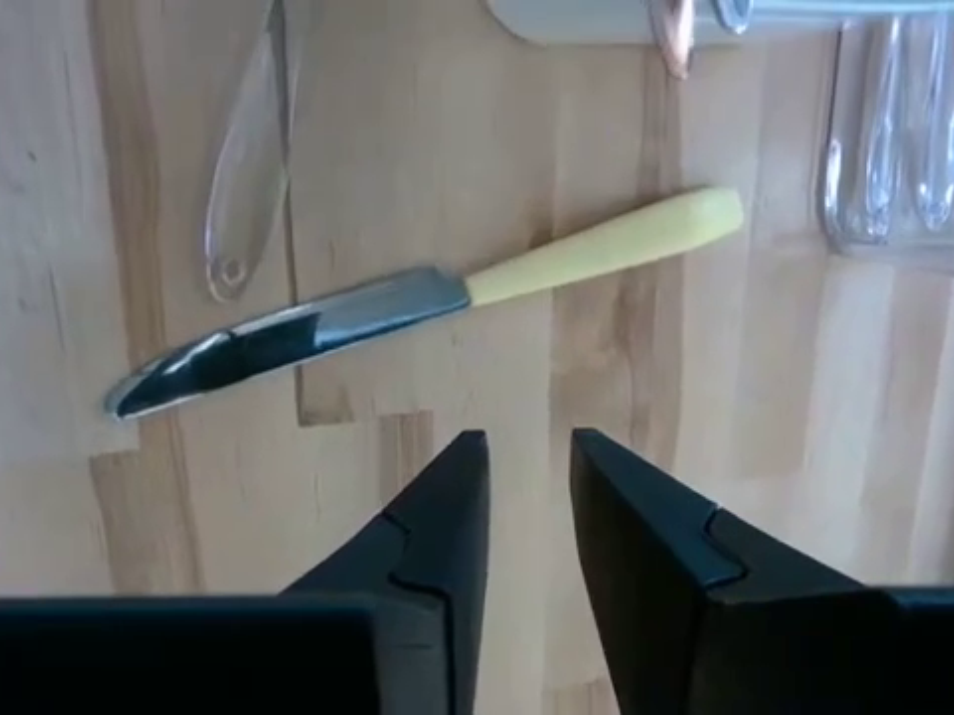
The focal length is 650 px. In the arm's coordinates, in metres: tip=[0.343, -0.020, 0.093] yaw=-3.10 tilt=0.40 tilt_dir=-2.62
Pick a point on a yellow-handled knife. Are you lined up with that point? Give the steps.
Yellow-handled knife: pixel (442, 298)
Spot straight below the gripper: (397, 355)
Gap right in the image ≈ 0.015 m
Gap up in the image ≈ 0.017 m
Image right, in the arm's axes = (cos(yaw), sin(yaw)) = (cos(-3.10), sin(-3.10)) = (-0.999, -0.042)
Image up, in the arm's axes = (-sin(yaw), cos(yaw)) = (0.042, -0.999)
Move = gap right × image right + gap up × image up = 0.015 × (-0.999, -0.042) + 0.017 × (0.042, -0.999) = (-0.014, -0.018) m
Target = tip + move = (0.343, -0.020) + (-0.014, -0.018) = (0.329, -0.038) m
Distance to move = √((-0.014)² + (-0.018)²) = 0.023 m
Lined up (within 0.02 m)? 0.023 ≥ 0.02, so no
